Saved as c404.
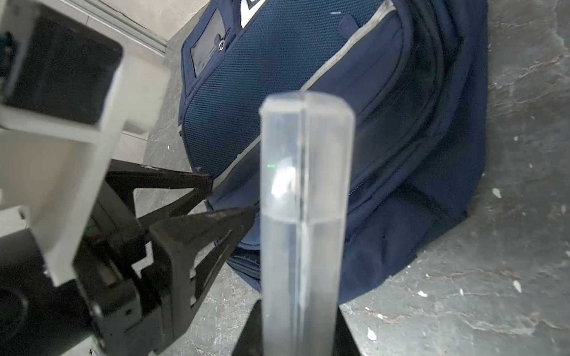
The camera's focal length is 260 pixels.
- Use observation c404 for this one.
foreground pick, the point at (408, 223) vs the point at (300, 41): the point at (408, 223)
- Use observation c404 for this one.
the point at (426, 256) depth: 20 cm
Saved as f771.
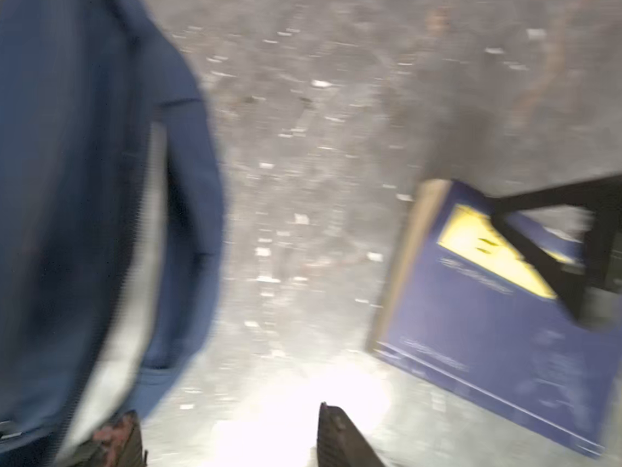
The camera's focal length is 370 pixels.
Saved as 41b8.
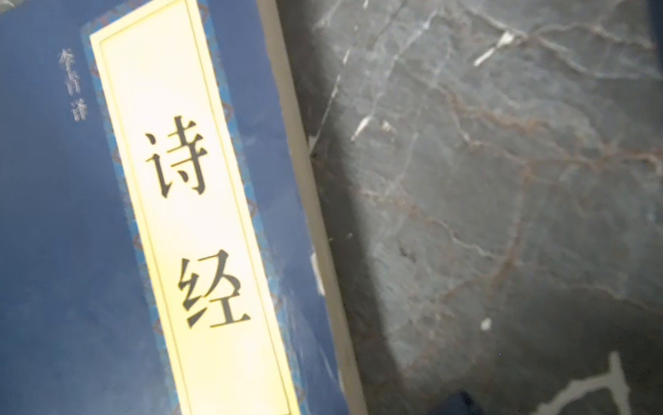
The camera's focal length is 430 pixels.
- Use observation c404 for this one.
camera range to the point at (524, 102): 17 cm
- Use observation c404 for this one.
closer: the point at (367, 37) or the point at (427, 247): the point at (367, 37)
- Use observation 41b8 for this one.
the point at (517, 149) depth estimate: 9 cm
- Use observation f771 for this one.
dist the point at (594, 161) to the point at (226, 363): 35 cm
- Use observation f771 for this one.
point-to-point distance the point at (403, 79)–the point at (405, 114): 3 cm
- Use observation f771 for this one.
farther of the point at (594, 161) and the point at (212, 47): the point at (594, 161)
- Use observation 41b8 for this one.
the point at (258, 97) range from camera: 10 cm
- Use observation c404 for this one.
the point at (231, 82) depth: 27 cm
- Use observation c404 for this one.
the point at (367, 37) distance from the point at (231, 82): 15 cm
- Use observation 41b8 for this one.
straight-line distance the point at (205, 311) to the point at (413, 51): 7 cm
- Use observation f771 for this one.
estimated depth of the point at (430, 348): 30 cm
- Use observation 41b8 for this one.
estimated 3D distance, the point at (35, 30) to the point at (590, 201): 13 cm
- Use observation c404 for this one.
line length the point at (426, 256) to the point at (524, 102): 13 cm
